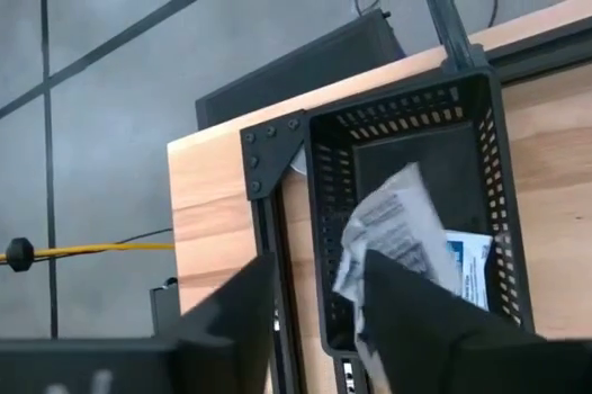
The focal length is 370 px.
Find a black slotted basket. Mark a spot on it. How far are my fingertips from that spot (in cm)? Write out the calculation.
Where the fingertips would meet: pixel (322, 269), depth ≈ 11.0 cm
Black slotted basket: pixel (429, 122), depth ≈ 23.6 cm
Ahead = object depth − fingertip depth = 23.6 − 11.0 = 12.6 cm
Right of the fingertips ≈ 8.1 cm
Down from the fingertips ≈ -7.3 cm
Distance = √(ahead² + right² + down²) = √(12.6² + 8.1² + (-7.3)²) = 16.7 cm
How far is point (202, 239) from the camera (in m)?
0.345
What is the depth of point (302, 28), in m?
1.265
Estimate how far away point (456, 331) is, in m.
0.061
